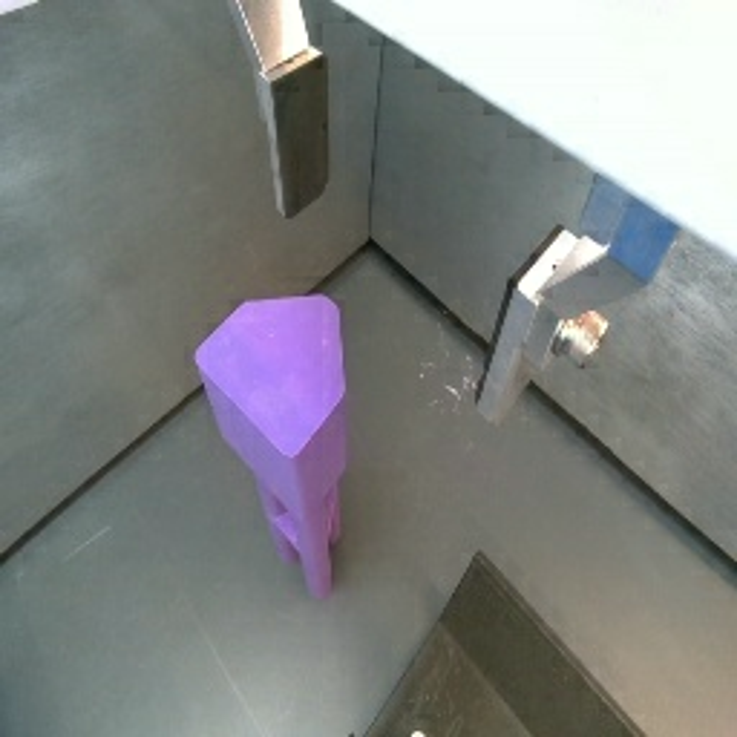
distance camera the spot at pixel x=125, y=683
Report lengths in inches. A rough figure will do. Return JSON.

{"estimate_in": 10}

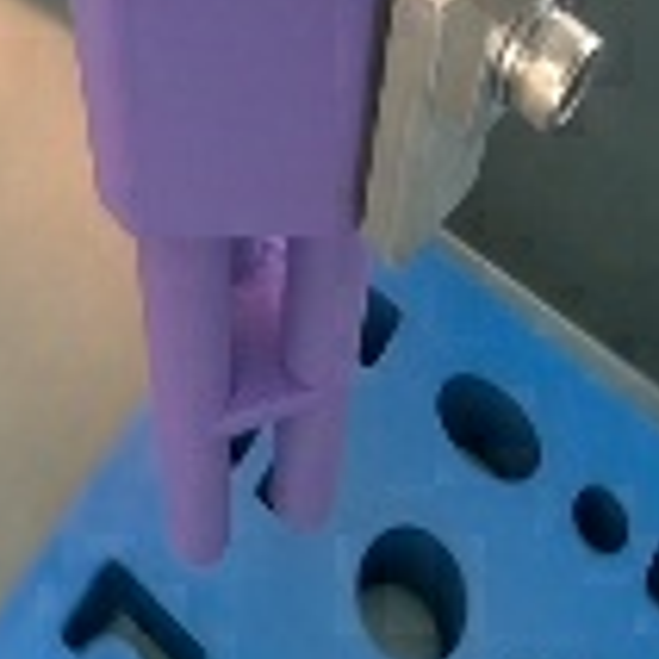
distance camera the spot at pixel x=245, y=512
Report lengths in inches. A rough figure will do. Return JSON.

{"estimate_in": 15}

